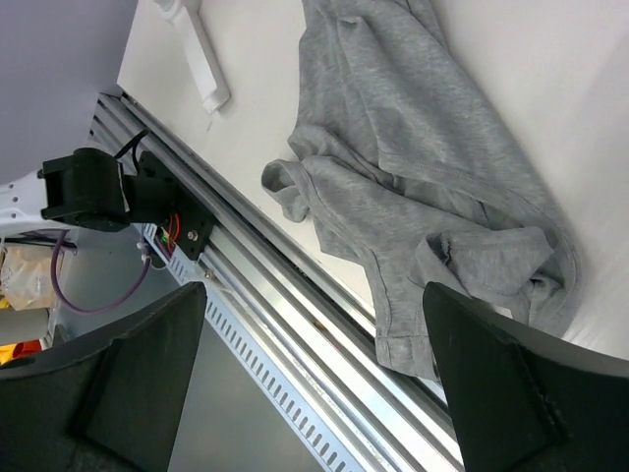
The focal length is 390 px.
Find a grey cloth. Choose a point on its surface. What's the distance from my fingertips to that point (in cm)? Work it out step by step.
Where the fingertips would meet: pixel (313, 290), depth ≈ 14.9 cm
Grey cloth: pixel (414, 181), depth ≈ 30.9 cm
Ahead = object depth - fingertip depth = 30.9 - 14.9 = 16.0 cm
Right of the fingertips ≈ 7.9 cm
Down from the fingertips ≈ -6.7 cm
Total distance = sqrt(ahead^2 + right^2 + down^2) = sqrt(16.0^2 + 7.9^2 + (-6.7)^2) = 19.1 cm
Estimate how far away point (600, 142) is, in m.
0.244
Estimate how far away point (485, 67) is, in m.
0.287
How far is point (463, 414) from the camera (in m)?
0.111
